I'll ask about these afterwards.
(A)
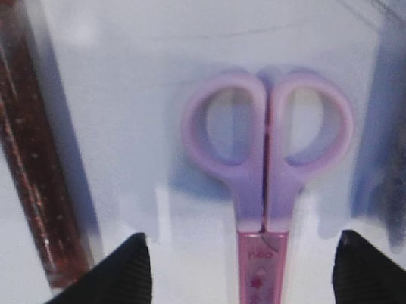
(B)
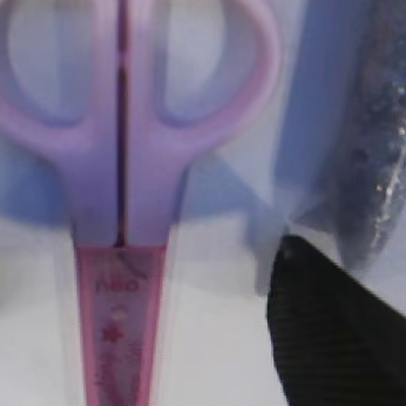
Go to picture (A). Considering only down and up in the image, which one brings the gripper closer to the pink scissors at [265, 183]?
up
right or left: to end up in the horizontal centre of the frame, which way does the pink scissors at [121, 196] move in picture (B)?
right
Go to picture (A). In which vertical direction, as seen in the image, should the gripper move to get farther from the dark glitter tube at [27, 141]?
down
